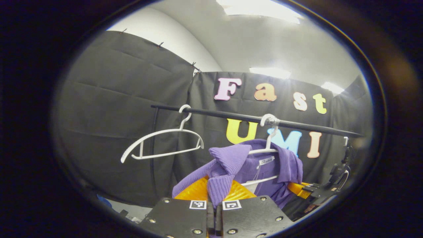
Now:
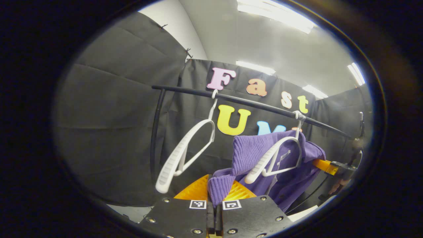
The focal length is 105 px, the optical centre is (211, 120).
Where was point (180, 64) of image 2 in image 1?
[188, 78]
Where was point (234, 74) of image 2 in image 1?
[239, 82]
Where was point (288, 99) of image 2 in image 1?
[301, 100]
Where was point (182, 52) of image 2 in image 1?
[188, 66]
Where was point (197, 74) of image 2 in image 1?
[204, 87]
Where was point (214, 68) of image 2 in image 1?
[219, 79]
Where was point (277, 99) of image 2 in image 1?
[288, 102]
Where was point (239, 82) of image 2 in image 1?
[245, 90]
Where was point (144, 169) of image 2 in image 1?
[155, 175]
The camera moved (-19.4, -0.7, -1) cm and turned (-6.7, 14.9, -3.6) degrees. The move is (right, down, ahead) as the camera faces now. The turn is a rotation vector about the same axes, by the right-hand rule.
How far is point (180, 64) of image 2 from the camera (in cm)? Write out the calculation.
In image 1: (188, 78)
Lens distortion: too large to triangulate
Depth ≈ 114.5 cm
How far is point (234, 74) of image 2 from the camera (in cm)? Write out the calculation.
In image 1: (239, 82)
Lens distortion: too large to triangulate
Depth ≈ 114.5 cm
